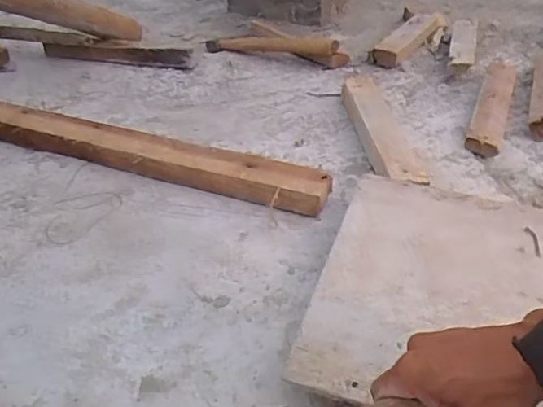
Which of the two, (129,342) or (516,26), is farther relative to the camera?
(516,26)

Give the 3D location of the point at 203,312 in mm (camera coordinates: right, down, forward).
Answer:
(-76, 121, 600)

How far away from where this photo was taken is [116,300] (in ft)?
2.03

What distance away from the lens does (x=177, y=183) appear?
31.90 inches

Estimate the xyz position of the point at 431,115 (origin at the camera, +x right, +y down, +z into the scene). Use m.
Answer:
(0.285, -0.158, 0.964)

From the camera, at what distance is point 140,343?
57.0 centimetres

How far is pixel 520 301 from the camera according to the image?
1.804ft

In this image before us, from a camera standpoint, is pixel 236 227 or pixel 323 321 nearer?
pixel 323 321

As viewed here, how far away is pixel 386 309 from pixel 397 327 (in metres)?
0.02

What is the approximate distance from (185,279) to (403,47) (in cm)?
79.4

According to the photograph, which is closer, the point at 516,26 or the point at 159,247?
the point at 159,247

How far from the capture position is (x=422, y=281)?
0.57 metres

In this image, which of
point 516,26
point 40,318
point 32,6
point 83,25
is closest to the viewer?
point 40,318

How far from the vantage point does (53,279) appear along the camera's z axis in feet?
2.11

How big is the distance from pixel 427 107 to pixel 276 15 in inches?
23.79

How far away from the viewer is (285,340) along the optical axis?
1.843 ft

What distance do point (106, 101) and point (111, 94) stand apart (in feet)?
0.14

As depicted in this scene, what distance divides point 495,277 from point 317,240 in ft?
0.73

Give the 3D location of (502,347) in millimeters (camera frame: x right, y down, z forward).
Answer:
(159, 99, 370)

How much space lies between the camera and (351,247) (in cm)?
62.0

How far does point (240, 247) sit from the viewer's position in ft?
2.26

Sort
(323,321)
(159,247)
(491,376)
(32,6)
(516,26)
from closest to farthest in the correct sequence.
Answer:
(491,376) → (323,321) → (159,247) → (32,6) → (516,26)

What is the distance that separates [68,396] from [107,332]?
8.3cm
